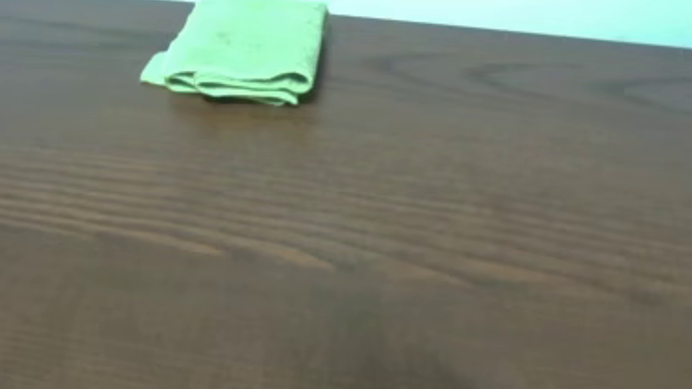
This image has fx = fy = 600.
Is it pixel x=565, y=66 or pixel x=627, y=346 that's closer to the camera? pixel x=627, y=346
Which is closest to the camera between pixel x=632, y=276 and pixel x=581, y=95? pixel x=632, y=276
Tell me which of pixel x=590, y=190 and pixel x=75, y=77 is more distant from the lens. pixel x=75, y=77
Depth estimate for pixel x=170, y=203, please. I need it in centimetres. 36.2
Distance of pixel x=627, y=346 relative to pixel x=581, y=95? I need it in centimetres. 26.2
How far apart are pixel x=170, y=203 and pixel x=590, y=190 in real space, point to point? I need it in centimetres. 27.1
